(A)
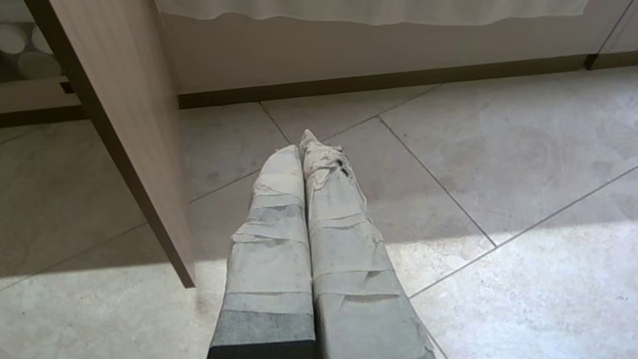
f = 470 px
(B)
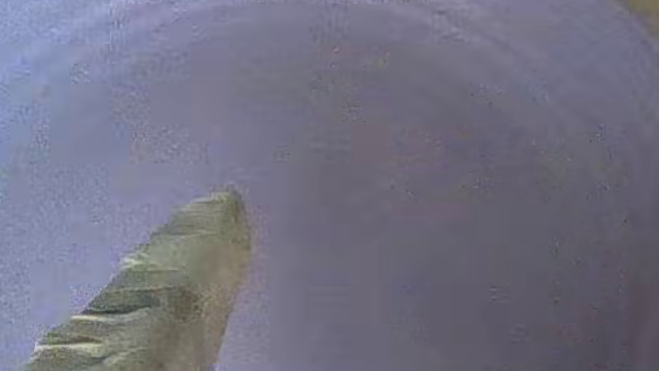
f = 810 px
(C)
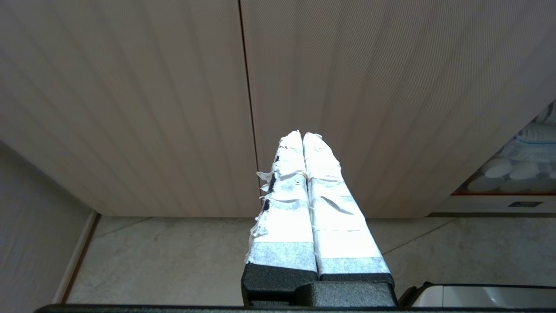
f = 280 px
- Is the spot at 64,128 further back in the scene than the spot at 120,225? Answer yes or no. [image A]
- yes
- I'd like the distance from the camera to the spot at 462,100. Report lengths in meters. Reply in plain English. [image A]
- That's 1.024 m.
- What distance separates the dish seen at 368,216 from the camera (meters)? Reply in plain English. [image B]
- Maybe 0.212 m.
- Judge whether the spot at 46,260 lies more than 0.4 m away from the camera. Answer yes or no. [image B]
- no
